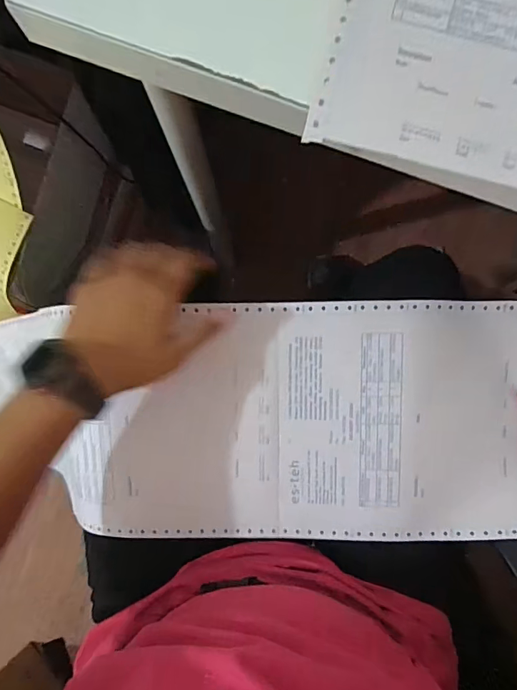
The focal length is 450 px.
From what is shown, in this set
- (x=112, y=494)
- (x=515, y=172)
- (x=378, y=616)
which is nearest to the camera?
(x=515, y=172)

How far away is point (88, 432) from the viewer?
1.506ft

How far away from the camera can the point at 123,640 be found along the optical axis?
15.38 inches

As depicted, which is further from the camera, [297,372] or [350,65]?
[297,372]

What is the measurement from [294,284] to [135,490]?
2.894 feet

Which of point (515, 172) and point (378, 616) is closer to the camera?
point (515, 172)

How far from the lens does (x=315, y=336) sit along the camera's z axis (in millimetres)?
460

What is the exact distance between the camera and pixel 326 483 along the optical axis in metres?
0.448

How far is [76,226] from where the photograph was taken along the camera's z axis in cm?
74.4

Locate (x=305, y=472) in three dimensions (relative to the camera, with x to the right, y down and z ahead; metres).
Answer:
(0.050, 0.138, 0.451)

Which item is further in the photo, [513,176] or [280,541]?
[280,541]

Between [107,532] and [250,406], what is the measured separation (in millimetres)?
204

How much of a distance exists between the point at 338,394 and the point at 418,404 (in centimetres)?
8.0

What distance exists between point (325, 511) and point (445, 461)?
0.438 ft

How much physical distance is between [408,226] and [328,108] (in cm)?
75.3

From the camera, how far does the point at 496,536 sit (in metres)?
0.424

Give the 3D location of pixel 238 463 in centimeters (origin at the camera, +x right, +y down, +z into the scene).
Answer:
(-2.0, 13.0, 45.4)

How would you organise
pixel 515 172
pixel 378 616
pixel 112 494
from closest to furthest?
pixel 515 172, pixel 378 616, pixel 112 494

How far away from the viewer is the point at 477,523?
0.435 m

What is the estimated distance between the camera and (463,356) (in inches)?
18.23

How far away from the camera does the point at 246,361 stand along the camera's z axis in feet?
1.513

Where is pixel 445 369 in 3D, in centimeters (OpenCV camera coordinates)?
(18.9, 3.3, 45.9)

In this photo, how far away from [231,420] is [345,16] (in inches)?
12.68
